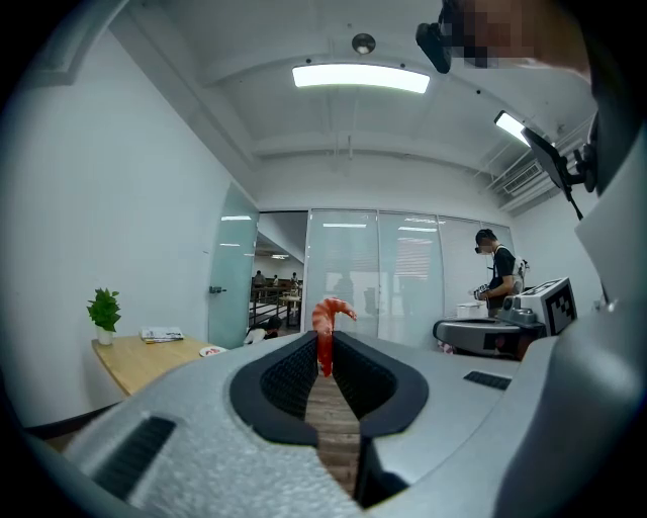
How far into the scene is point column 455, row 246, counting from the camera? about 2137 millimeters
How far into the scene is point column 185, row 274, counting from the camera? about 1161 millimeters
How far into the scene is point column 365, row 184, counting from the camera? about 2432 millimeters
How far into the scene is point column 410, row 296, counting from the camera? about 2061 millimeters
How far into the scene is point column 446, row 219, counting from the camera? about 2233 millimeters
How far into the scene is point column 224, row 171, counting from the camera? about 1587 millimeters
